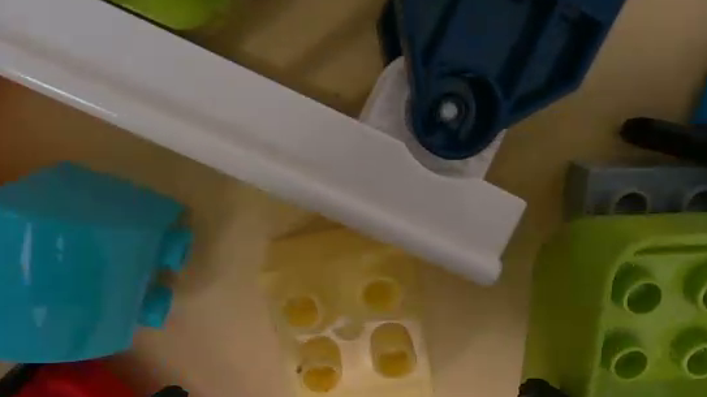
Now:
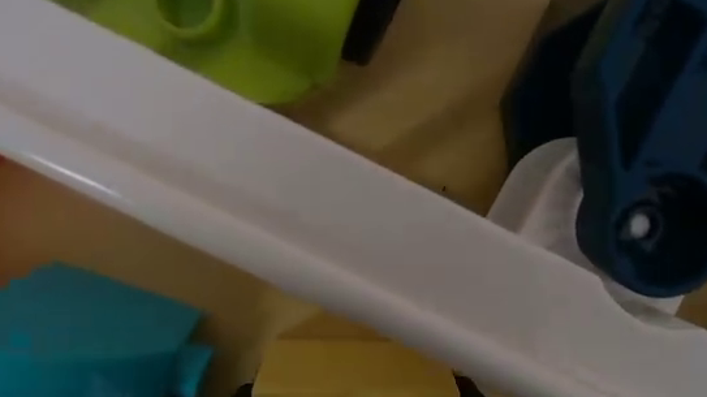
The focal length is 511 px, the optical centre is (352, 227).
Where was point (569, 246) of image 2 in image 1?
[400, 128]
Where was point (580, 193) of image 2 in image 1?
[407, 89]
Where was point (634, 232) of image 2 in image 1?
[445, 115]
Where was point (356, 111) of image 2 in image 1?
[262, 34]
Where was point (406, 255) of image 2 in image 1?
[268, 132]
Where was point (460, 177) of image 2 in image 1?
[349, 86]
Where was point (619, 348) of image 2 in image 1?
[418, 192]
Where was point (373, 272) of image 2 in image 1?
[246, 144]
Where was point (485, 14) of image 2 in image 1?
out of view
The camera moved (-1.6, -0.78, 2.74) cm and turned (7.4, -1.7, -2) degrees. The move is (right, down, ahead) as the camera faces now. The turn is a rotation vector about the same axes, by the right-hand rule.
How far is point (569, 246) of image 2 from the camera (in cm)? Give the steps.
In image 1: (400, 128)
Lens distortion: small
With the camera's turn undone = (400, 128) rotated by (-7.4, 1.7, 2) degrees = (417, 197)
Parallax in x = 417 − 569 = -152 px
Pixels from centre = 417 − 352 = 65 px
Depth = (focal length × move right − pixels from centre × move ahead) ÷ parallax = (511 × (-1.6) − 65 × 2.74) ÷ (-152) = (-817.6 − 178.1) ÷ (-152) = -995.7 ÷ (-152) = 6.6 cm
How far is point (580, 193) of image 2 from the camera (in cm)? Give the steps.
In image 1: (407, 89)
Lens distortion: small
With the camera's turn undone = (407, 89) rotated by (-7.4, 1.7, 2) degrees = (424, 160)
Parallax in x = 424 − 580 = -156 px
Pixels from centre = 424 − 352 = 72 px
Depth = (focal length × move right − pixels from centre × move ahead) ÷ parallax = (511 × (-1.6) − 72 × 2.74) ÷ (-156) = (-817.6 − 197.28) ÷ (-156) = -1014.88 ÷ (-156) = 6.5 cm
